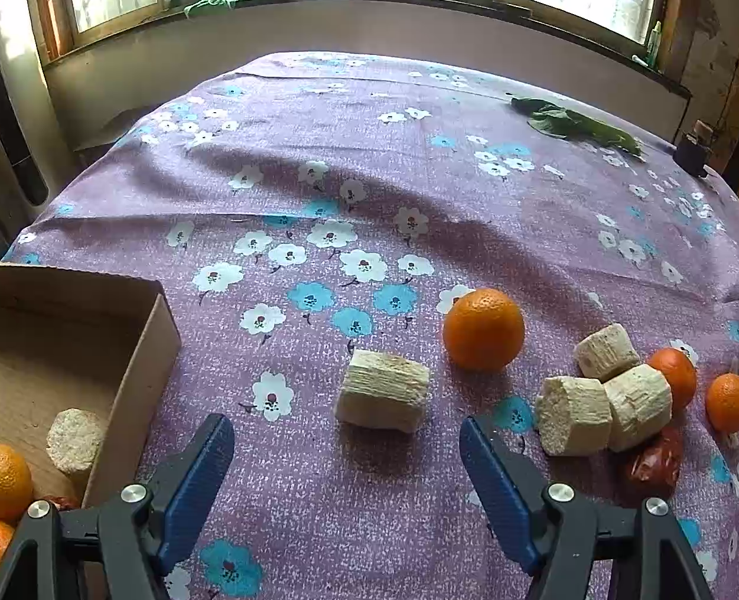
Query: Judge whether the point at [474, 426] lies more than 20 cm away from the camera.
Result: no
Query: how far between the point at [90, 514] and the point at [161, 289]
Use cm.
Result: About 9.6 cm, straight-line.
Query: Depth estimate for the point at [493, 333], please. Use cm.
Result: Close to 13.9 cm.
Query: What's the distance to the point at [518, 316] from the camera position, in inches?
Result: 5.6 in, roughly.
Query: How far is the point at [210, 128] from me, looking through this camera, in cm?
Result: 31.4 cm, roughly.
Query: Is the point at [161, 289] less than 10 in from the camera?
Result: yes
